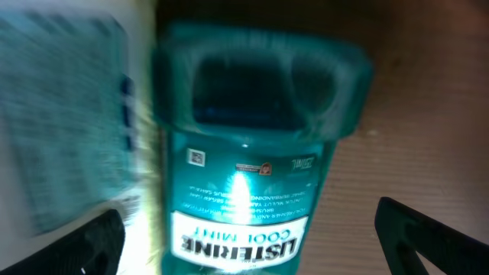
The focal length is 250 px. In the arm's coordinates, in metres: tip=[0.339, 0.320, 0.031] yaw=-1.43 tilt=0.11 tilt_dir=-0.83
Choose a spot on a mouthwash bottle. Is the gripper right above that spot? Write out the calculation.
Mouthwash bottle: at (244, 176)
Where the gripper would land: (241, 222)
Offset right in the image ≈ 0.002 m
Offset up in the image ≈ 0.021 m
Image right, in the arm's axes = (cos(yaw), sin(yaw)) = (cos(-1.43), sin(-1.43)) = (0.140, -0.990)
Image up, in the arm's axes = (-sin(yaw), cos(yaw)) = (0.990, 0.140)
Move = offset right × image right + offset up × image up = 0.002 × (0.140, -0.990) + 0.021 × (0.990, 0.140) = (0.021, 0.001) m
Target = tip + move = (0.339, 0.320) + (0.021, 0.001) = (0.360, 0.321) m
Distance to move = √(0.021² + 0.001²) = 0.021 m
Lined up (within 0.02 m)? 0.021 ≥ 0.02, so no
